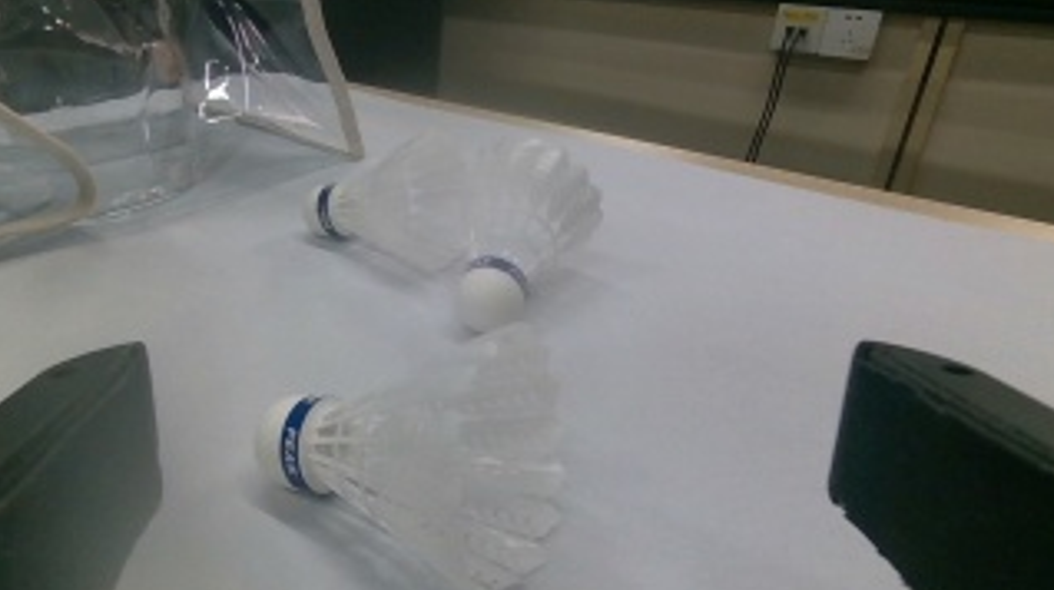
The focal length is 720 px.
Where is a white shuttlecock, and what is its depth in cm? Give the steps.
Pixel: (535, 213)
Edges: (473, 231), (578, 244)
Apparent span = sqrt((578 - 473)^2 + (244 - 231)^2) = 106 px
Actual span ≈ 4.5 cm
Distance from the camera = focal length * actual span / apparent span = 720 * 4.5 / 106 = 30.6 cm
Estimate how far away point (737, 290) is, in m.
0.312
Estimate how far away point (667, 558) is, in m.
0.182
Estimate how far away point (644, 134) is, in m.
1.572
